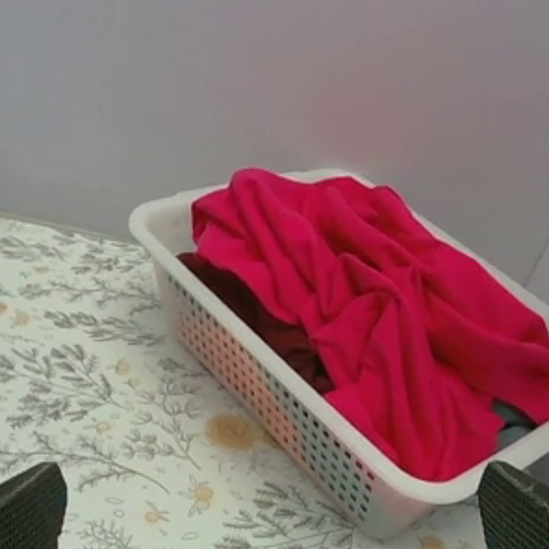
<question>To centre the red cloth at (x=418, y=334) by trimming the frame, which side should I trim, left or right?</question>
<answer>Left.</answer>
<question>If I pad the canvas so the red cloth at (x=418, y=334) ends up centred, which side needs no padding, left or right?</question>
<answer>Left.</answer>
